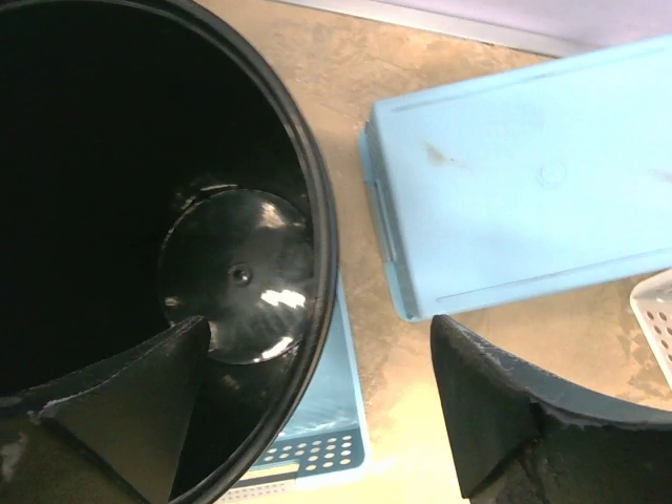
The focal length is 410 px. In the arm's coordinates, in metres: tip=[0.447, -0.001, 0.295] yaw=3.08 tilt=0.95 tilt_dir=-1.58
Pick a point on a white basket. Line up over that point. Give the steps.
White basket: at (652, 294)
Going straight down, the gripper lands at: (318, 324)
Offset right in the image ≈ 0.294 m
Offset up in the image ≈ 0.015 m
Image right, in the arm's axes = (cos(yaw), sin(yaw)) = (cos(3.08), sin(3.08)) = (-0.998, 0.062)
Image up, in the arm's axes = (-sin(yaw), cos(yaw)) = (-0.062, -0.998)
Move = offset right · image right + offset up · image up = 0.294 · (-0.998, 0.062) + 0.015 · (-0.062, -0.998) = (-0.294, 0.003) m
New position = tip + move = (0.447, -0.001) + (-0.294, 0.003) = (0.153, 0.002) m
Length of the move = √((-0.294)² + 0.003²) = 0.294 m
Lined up before moving (within 0.02 m)? 0.294 ≥ 0.02, so no
